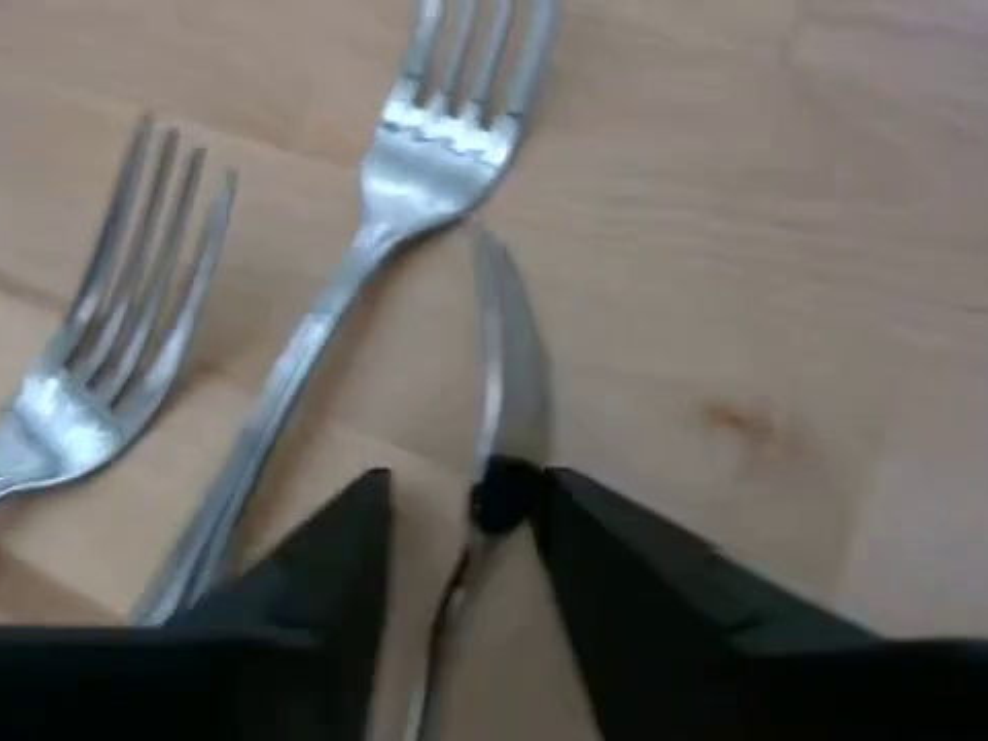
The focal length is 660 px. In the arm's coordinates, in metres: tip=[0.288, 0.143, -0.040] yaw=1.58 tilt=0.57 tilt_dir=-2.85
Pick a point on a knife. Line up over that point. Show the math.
Knife: pixel (501, 392)
Going straight down, the gripper lands at: (473, 486)
Offset right in the picture ≈ 0.005 m
Offset up in the picture ≈ 0.013 m
Picture right, in the arm's axes = (cos(yaw), sin(yaw)) = (cos(1.58), sin(1.58)) = (-0.009, 1.000)
Picture up, in the arm's axes = (-sin(yaw), cos(yaw)) = (-1.000, -0.009)
Move = offset right * picture right + offset up * picture up = 0.005 * (-0.009, 1.000) + 0.013 * (-1.000, -0.009) = (-0.013, 0.005) m
New position = tip + move = (0.288, 0.143) + (-0.013, 0.005) = (0.275, 0.148) m
Length of the move = sqrt((-0.013)^2 + 0.005^2) = 0.014 m
Lined up already (within 0.02 m)? 0.014 < 0.02, so yes
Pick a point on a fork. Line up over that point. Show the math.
Fork: pixel (365, 268)
Going straight down, the gripper lands at: (473, 486)
Offset right in the picture ≈ -0.015 m
Offset up in the picture ≈ 0.032 m
Picture right, in the arm's axes = (cos(yaw), sin(yaw)) = (cos(1.58), sin(1.58)) = (-0.009, 1.000)
Picture up, in the arm's axes = (-sin(yaw), cos(yaw)) = (-1.000, -0.009)
Move = offset right * picture right + offset up * picture up = -0.015 * (-0.009, 1.000) + 0.032 * (-1.000, -0.009) = (-0.032, -0.015) m
New position = tip + move = (0.288, 0.143) + (-0.032, -0.015) = (0.256, 0.128) m
Length of the move = sqrt((-0.032)^2 + (-0.015)^2) = 0.035 m
Lined up already (within 0.02 m)? 0.035 >= 0.02, so no
